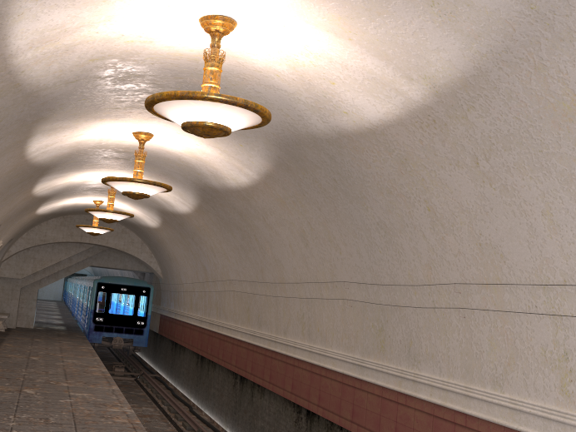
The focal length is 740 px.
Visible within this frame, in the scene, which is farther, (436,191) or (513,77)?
(436,191)

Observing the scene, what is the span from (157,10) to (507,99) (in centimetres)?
266

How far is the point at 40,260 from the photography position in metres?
24.3

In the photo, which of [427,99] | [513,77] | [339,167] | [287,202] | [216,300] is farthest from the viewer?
[216,300]

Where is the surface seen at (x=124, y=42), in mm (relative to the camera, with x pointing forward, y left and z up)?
(6302, 1411, 1495)

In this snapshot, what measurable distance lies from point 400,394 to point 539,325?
2604 millimetres

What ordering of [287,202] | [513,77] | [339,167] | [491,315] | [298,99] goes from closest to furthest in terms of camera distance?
1. [513,77]
2. [491,315]
3. [298,99]
4. [339,167]
5. [287,202]

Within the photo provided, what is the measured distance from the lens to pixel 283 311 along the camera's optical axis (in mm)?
12404

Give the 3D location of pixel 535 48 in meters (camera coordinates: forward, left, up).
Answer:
(4.62, -1.51, 1.03)

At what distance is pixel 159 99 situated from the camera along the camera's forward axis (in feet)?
17.9

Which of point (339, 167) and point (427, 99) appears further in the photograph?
point (339, 167)

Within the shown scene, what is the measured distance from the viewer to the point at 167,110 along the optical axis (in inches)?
222

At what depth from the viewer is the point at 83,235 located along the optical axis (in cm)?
2397

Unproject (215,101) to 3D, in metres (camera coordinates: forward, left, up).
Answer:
(5.37, 0.53, 0.84)

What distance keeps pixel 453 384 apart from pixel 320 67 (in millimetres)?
3306

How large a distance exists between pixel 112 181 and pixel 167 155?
181cm

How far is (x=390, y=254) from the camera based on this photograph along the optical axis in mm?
8256

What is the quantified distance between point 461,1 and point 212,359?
44.7 feet

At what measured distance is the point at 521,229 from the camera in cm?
595

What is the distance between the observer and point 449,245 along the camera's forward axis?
7.04 m

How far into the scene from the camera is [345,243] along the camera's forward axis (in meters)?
9.32

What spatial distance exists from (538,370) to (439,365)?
1.58 m

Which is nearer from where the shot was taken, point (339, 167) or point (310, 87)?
point (310, 87)
